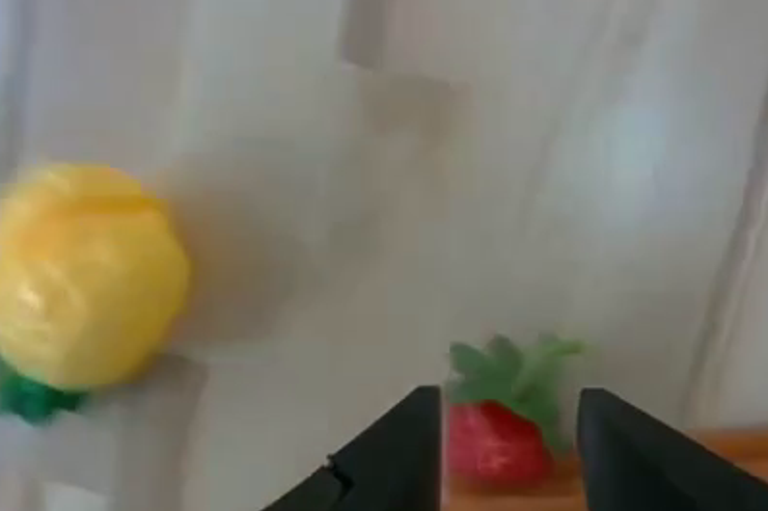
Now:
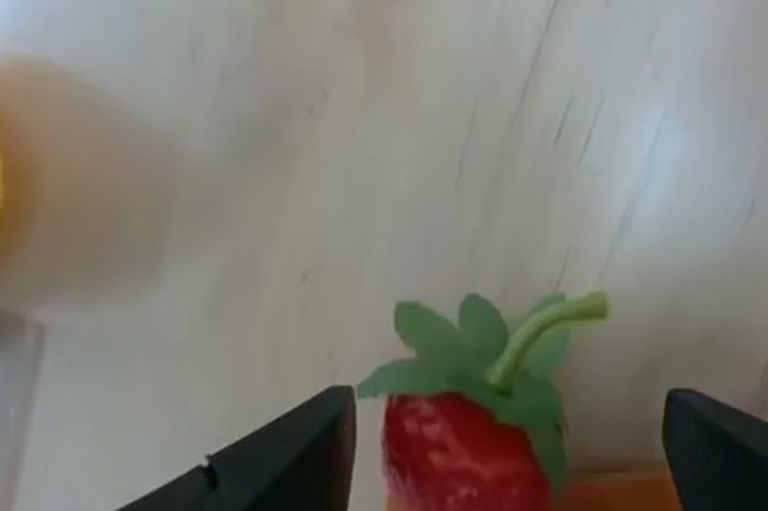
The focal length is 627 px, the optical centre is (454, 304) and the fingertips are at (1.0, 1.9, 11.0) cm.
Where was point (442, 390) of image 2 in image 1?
[483, 399]
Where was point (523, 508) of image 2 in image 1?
[537, 471]
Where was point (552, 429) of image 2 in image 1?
[553, 421]
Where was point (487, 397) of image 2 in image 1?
[511, 402]
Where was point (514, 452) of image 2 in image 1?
[529, 436]
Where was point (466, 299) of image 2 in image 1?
[493, 339]
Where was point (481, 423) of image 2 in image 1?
[508, 419]
